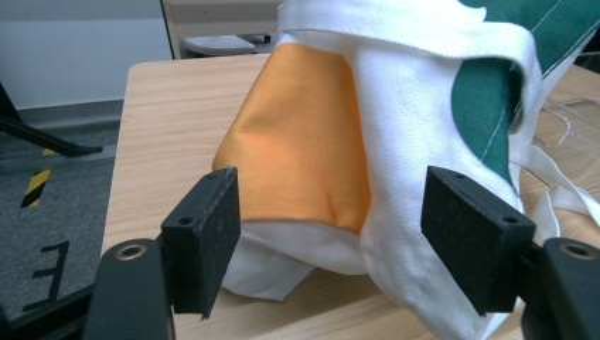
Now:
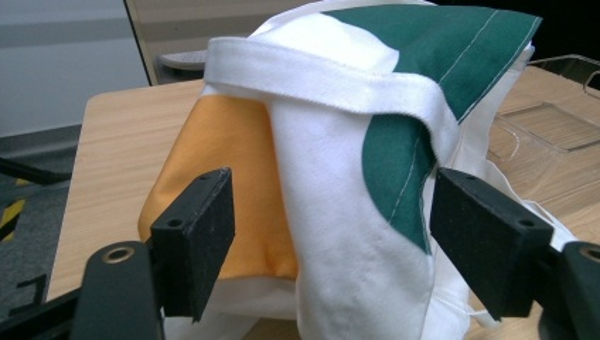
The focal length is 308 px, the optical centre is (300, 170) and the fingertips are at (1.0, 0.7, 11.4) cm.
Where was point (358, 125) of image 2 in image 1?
[447, 71]
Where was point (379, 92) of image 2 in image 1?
[472, 39]
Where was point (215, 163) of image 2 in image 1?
[290, 109]
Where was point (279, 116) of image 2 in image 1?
[366, 61]
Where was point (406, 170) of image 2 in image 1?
[498, 113]
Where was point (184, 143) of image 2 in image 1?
[263, 87]
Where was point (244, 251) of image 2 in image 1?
[312, 197]
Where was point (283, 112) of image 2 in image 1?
[371, 57]
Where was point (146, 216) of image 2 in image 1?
[224, 153]
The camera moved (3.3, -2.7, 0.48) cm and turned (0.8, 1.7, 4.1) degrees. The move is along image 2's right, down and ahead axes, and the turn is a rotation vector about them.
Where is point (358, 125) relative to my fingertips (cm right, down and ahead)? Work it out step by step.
Match in image 1: (447, 71)
Lens distortion: small
With the camera's turn undone = (447, 71) rotated by (-0.8, -1.7, -4.1) degrees = (428, 67)
Disparity in x = 428 - 358 = 70 px
Pixels from centre = 428 - 300 = 128 px
Depth = (focal length · move right - pixels from centre · move ahead) / disparity = (308 · 3.3 - 128 · 0.48) / 70 = (1016.4 - 61.44) / 70 = 954.96 / 70 = 13.6 cm
Right of the camera = (x - centre x) · depth / focal length = (358 - 300) · 13.6 / 308 = 2.6 cm
Down from the camera = (y - centre y) · depth / focal length = (125 - 170) · 13.6 / 308 = -2.0 cm
Offset = (right, down, depth) - fingertips = (2.6, -2.0, 13.6) - (1.0, 0.7, 11.4) = (1.6, -2.7, 2.2) cm
Would closing now pinch that exact spot? no
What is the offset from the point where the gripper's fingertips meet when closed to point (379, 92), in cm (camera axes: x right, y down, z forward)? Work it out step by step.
Match in image 1: (472, 39)
Lens distortion: small
With the camera's turn undone = (472, 39) rotated by (-0.8, -1.7, -4.1) degrees = (450, 35)
Disparity in x = 450 - 379 = 71 px
Pixels from centre = 450 - 300 = 150 px
Depth = (focal length · move right - pixels from centre · move ahead) / disparity = (308 · 3.3 - 150 · 0.48) / 71 = (1016.4 - 72) / 71 = 944.4 / 71 = 13.3 cm
Right of the camera = (x - centre x) · depth / focal length = (379 - 300) · 13.3 / 308 = 3.4 cm
Down from the camera = (y - centre y) · depth / focal length = (92 - 170) · 13.3 / 308 = -3.4 cm
Offset = (right, down, depth) - fingertips = (3.4, -3.4, 13.3) - (1.0, 0.7, 11.4) = (2.4, -4.1, 1.9) cm
Would closing now pinch that exact spot? no
